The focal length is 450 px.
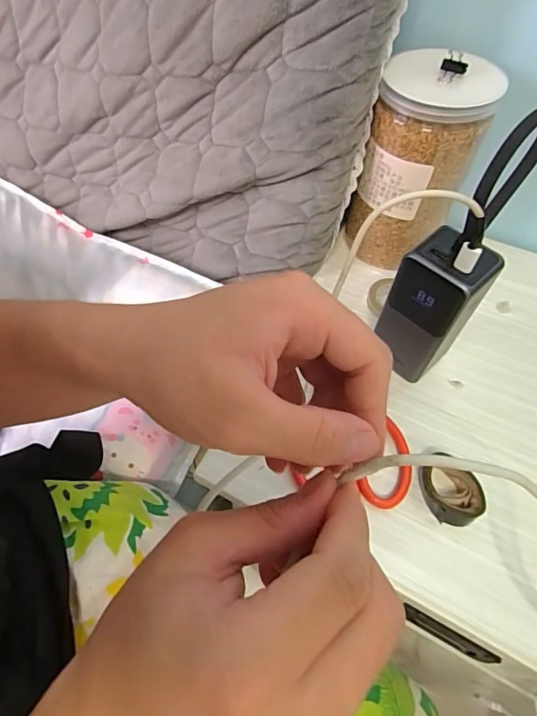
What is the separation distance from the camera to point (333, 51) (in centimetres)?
32.6

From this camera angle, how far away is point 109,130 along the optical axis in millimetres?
457

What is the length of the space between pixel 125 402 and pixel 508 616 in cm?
34.7

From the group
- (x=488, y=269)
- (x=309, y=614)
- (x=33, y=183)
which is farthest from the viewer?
(x=33, y=183)

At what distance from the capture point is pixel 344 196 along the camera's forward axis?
0.425 metres

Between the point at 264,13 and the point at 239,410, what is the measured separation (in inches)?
12.80

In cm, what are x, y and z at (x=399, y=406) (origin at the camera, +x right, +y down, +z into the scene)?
(11.2, 4.0, 40.6)

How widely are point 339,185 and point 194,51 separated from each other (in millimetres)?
170

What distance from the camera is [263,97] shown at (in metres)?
0.364

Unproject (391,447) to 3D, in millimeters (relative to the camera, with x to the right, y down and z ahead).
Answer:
(98, 71, 382)

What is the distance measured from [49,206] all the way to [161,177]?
0.203 m

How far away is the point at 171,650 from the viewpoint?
134mm

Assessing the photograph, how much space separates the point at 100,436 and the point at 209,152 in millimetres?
295

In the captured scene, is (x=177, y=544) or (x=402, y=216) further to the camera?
(x=402, y=216)

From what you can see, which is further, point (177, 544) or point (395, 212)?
point (395, 212)

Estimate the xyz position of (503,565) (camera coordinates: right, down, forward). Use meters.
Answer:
(0.164, 0.145, 0.346)

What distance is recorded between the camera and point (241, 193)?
1.447ft

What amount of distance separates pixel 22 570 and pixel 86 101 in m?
0.434

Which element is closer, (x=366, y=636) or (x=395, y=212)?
(x=366, y=636)

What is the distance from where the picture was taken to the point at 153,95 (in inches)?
15.91

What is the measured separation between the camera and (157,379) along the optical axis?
16.0 cm

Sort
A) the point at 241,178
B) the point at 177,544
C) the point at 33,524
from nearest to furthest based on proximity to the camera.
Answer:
the point at 177,544 < the point at 33,524 < the point at 241,178

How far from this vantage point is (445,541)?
0.352 m
